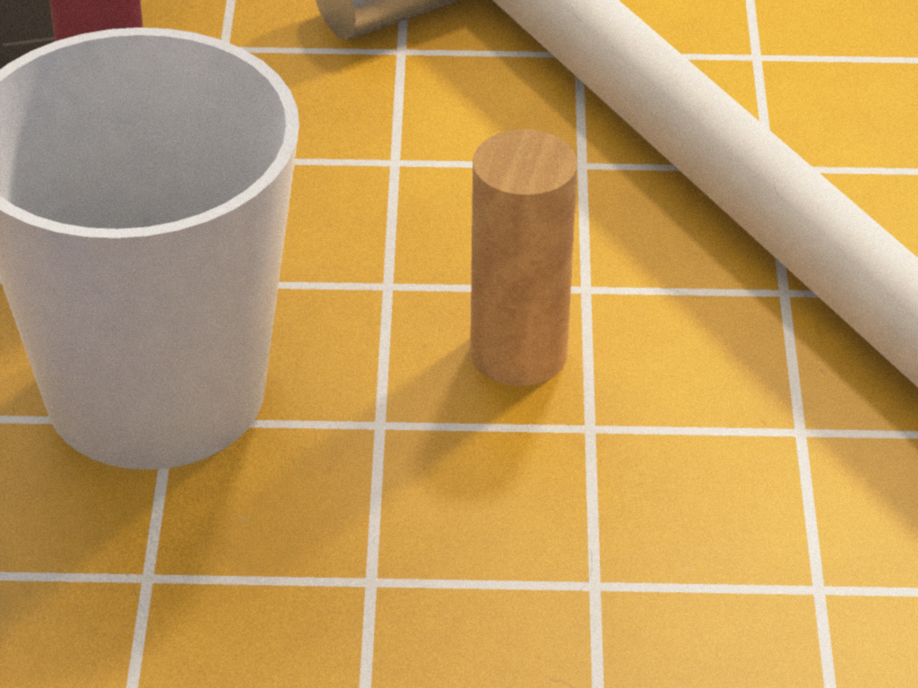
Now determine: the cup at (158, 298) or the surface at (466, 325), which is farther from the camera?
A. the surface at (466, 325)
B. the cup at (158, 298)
A.
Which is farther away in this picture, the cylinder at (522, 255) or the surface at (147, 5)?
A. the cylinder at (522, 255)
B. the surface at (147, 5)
B.
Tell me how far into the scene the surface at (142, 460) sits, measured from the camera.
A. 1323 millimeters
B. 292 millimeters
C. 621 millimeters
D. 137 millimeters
C.
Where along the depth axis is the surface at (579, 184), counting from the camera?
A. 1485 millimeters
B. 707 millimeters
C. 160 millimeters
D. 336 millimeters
B.
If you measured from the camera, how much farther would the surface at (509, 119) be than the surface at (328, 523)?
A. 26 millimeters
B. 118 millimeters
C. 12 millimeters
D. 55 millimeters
B.
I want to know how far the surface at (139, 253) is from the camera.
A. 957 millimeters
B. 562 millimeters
B.
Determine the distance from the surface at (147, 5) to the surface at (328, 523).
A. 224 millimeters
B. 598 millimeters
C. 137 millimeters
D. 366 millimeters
A.
